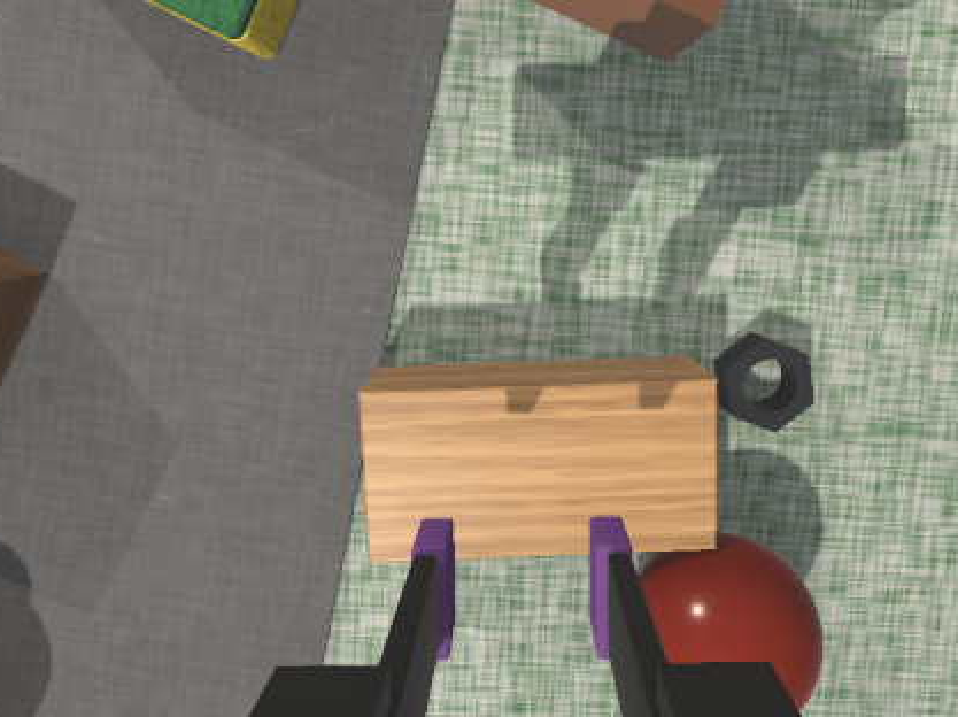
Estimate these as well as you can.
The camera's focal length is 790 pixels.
<question>How far sideways, vertically and forward or back is the nut at (782,398) from the tool tip?
a) left: 8 cm, then up: 2 cm, then forward: 8 cm
b) right: 8 cm, then up: 2 cm, then forward: 8 cm</question>
<answer>b</answer>
<question>How far sideways, vertically and forward or back is the block at (541,456) from the tool tip? Round it.</question>
<answer>Right: 1 cm, then up: 1 cm, then forward: 5 cm</answer>
<question>How far sideways, vertically and forward or back is the ball at (736,610) from the tool tip?
a) right: 6 cm, then up: 3 cm, then forward: 4 cm
b) left: 6 cm, then down: 3 cm, then forward: 4 cm
c) right: 6 cm, then down: 3 cm, then forward: 4 cm
d) left: 6 cm, then up: 3 cm, then forward: 4 cm</question>
<answer>c</answer>
<question>How far sideways, vertically and forward or back is the spot at pixel (180,575) from the tool tip?
a) left: 11 cm, then up: 4 cm, then forward: 9 cm
b) right: 11 cm, then up: 4 cm, then forward: 9 cm
c) right: 11 cm, then down: 4 cm, then forward: 9 cm
d) left: 11 cm, then down: 4 cm, then forward: 9 cm</question>
<answer>d</answer>
<question>How far sideways, vertically and forward or back is the spot at pixel (8,309) from the tool tip?
a) right: 15 cm, then up: 5 cm, then forward: 7 cm
b) left: 15 cm, then down: 5 cm, then forward: 7 cm
c) right: 15 cm, then down: 5 cm, then forward: 7 cm
d) left: 15 cm, then up: 5 cm, then forward: 7 cm</question>
<answer>d</answer>
<question>How far sideways, vertically and forward or back is the spot at pixel (734,63) from the tool tip?
a) right: 6 cm, then down: 12 cm, then forward: 9 cm
b) left: 6 cm, then up: 12 cm, then forward: 9 cm
c) right: 6 cm, then up: 12 cm, then forward: 9 cm
d) left: 6 cm, then down: 12 cm, then forward: 9 cm</question>
<answer>c</answer>
